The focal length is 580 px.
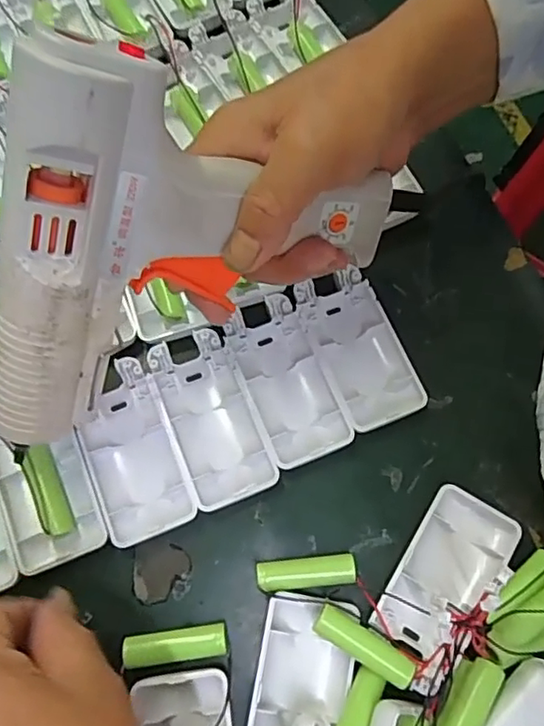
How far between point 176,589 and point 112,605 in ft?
0.107

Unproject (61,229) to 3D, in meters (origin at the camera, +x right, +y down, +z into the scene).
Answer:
(-0.079, -0.050, 0.224)

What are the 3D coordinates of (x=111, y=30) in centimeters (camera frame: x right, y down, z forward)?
(-10.4, -21.6, 38.9)

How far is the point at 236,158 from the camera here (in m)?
0.248

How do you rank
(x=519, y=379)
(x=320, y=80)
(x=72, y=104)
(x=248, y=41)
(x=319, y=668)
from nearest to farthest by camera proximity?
1. (x=72, y=104)
2. (x=320, y=80)
3. (x=319, y=668)
4. (x=519, y=379)
5. (x=248, y=41)

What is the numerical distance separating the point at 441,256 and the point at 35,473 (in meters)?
0.265

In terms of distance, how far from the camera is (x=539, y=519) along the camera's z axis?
307mm

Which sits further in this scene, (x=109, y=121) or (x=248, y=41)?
(x=248, y=41)

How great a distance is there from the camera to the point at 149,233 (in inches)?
9.42

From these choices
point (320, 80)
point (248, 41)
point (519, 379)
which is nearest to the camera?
point (320, 80)

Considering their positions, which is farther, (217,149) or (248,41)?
(248,41)

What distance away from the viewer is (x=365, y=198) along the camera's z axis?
0.269 m

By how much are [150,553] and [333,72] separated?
24.3cm

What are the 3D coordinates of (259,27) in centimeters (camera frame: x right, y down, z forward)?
(-0.8, -22.3, 39.6)

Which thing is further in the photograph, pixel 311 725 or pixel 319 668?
pixel 319 668

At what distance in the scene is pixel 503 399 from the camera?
332 millimetres

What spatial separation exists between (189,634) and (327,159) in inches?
9.01

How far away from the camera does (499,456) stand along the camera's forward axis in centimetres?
32.0

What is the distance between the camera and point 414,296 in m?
0.354

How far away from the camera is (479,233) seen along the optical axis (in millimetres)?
364

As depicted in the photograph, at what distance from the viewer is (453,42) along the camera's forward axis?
0.813 feet

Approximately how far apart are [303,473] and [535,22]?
0.790ft

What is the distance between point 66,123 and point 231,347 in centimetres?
15.5
